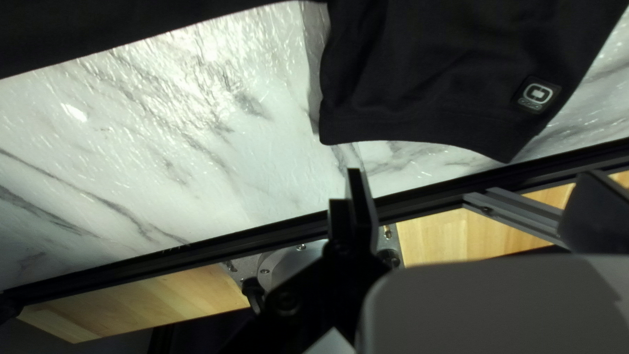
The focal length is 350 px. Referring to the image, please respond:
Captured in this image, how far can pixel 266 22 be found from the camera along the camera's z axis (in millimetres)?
197

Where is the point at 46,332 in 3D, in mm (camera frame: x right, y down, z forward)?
(-367, 199, 480)

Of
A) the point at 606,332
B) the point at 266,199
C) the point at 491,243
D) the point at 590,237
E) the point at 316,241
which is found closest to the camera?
the point at 606,332

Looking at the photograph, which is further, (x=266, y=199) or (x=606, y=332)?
(x=266, y=199)

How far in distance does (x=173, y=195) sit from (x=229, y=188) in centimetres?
4.7

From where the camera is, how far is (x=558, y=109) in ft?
0.778

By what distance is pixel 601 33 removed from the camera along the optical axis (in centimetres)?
20.7

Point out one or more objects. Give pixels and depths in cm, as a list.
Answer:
- small badge [537, 94]: 23.3 cm
- cuff [426, 128]: 25.0 cm
- sleeve [419, 72]: 21.7 cm

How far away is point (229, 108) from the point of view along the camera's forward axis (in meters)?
0.235

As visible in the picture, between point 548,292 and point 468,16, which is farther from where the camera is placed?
point 468,16

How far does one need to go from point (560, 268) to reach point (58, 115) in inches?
10.88

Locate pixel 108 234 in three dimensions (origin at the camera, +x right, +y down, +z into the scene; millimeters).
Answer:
(-188, 45, 321)

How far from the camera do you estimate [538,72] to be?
226mm

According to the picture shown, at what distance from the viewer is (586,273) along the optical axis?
0.074 metres

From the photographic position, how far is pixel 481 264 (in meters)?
0.076

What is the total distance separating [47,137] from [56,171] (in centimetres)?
3.3

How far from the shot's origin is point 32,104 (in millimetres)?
223
